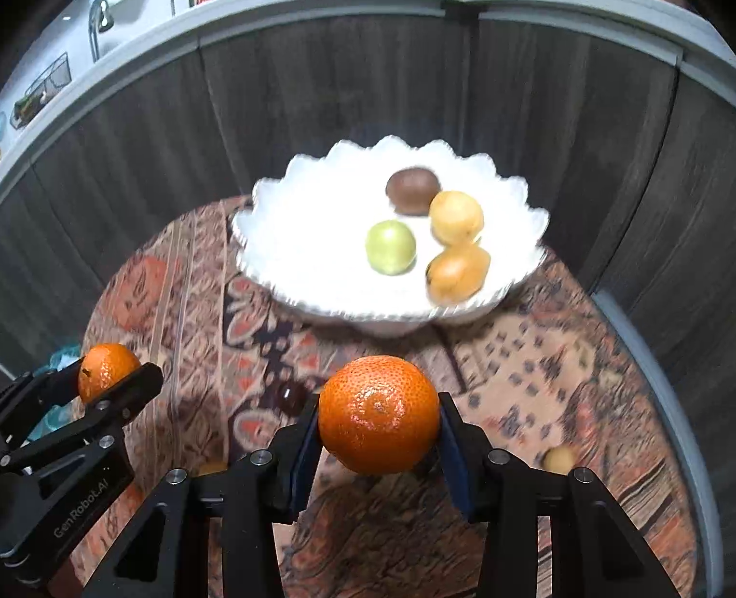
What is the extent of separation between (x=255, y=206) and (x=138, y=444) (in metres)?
0.251

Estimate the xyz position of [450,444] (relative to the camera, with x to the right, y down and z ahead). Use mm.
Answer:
(25, 44, 80)

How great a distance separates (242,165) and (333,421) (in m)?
0.496

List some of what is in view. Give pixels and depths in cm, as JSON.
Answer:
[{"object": "green fruit", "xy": [390, 247], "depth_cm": 24.9}, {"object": "kiwi", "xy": [413, 189], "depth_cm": 29.8}, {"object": "white scalloped bowl", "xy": [297, 241], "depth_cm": 29.8}, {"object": "small yellow fruit", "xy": [559, 459], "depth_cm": 13.9}]

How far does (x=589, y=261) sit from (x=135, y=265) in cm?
63.3

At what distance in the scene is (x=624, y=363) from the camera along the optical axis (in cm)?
18.7

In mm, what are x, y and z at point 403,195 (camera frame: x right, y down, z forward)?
(37, -111, 303)

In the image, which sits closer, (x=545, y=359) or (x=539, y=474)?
(x=539, y=474)

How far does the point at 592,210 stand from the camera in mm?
282

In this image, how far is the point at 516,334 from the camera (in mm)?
222

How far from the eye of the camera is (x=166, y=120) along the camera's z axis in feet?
1.092

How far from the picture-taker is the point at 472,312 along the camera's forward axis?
0.175 meters

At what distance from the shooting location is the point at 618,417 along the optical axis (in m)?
0.159

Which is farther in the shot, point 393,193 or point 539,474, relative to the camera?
point 393,193

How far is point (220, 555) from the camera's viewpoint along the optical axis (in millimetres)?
125

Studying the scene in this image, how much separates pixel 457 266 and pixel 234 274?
0.747ft

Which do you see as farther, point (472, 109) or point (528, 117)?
point (472, 109)

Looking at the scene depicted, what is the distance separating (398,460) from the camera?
0.086m
